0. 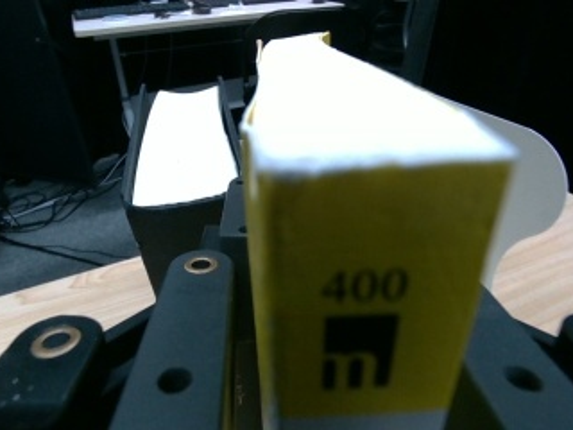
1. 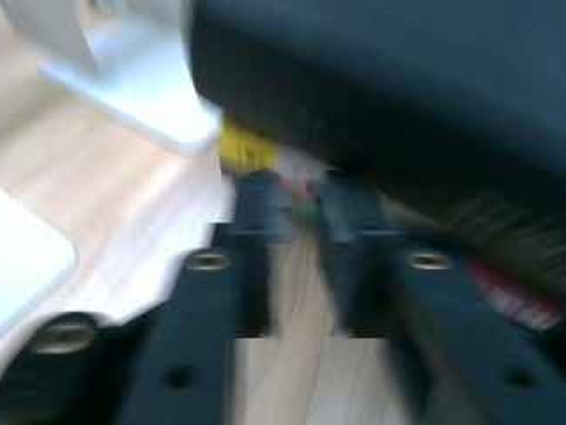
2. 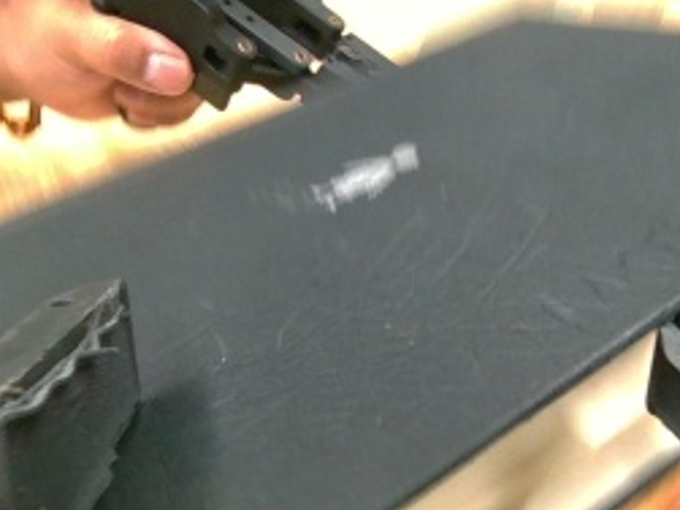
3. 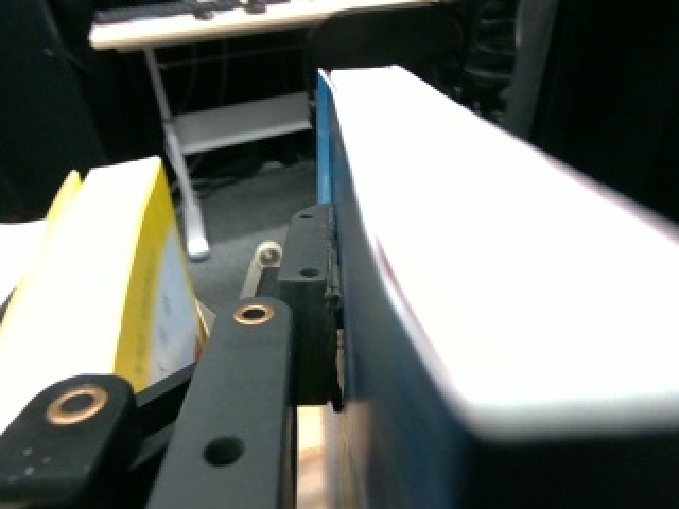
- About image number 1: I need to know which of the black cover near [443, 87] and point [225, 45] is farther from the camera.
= point [225, 45]
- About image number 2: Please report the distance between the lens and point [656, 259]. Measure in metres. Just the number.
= 0.09
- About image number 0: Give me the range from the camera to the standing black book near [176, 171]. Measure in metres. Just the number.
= 0.14
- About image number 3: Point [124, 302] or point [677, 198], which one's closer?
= point [124, 302]
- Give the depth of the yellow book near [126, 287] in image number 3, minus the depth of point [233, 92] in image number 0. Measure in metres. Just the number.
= -1.81
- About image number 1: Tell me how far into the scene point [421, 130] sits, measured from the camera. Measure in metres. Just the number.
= 0.08
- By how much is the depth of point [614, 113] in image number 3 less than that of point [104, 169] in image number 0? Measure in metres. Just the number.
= 0.72
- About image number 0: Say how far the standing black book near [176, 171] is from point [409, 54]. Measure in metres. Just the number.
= 1.43
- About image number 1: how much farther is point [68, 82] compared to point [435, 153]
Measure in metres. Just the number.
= 0.15
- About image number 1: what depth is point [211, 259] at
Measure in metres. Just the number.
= 0.07
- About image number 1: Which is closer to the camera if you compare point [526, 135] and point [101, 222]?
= point [526, 135]
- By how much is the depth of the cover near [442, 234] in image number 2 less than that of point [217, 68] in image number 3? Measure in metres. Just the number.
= 1.64
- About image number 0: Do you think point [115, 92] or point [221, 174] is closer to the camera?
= point [221, 174]
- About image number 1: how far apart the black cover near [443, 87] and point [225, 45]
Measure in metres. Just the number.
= 0.06
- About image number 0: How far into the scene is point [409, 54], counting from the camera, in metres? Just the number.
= 1.37
